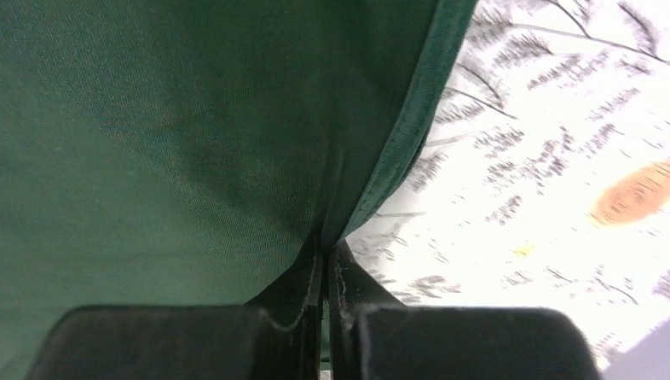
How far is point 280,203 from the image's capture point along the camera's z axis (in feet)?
0.44

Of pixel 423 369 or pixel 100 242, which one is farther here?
pixel 100 242

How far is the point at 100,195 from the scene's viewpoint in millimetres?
122

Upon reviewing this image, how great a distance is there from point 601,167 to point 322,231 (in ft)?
0.38

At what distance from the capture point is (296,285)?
0.09 meters

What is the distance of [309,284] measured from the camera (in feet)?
0.30

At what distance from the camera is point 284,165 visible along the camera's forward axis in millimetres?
124

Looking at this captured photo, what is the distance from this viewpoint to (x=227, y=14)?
9.4 centimetres

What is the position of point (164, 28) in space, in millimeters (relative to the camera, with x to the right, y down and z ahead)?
(-44, -41, 94)

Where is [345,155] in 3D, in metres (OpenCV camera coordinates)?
(0.003, -0.011, 0.124)

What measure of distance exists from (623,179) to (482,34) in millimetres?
101

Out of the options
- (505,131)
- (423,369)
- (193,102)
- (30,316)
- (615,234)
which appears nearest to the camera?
(423,369)

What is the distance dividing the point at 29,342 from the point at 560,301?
0.28m

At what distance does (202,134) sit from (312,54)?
0.04m

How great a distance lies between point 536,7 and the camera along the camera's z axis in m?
0.10

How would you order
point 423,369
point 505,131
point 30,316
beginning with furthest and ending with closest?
1. point 30,316
2. point 505,131
3. point 423,369

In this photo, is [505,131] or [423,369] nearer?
[423,369]

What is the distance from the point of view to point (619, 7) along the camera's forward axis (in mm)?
108

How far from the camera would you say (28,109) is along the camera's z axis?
101 mm

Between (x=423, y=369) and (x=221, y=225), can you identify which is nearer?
(x=423, y=369)

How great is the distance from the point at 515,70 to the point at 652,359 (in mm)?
322

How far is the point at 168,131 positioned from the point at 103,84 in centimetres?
2.1

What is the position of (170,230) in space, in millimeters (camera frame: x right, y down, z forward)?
(-61, 15, 135)
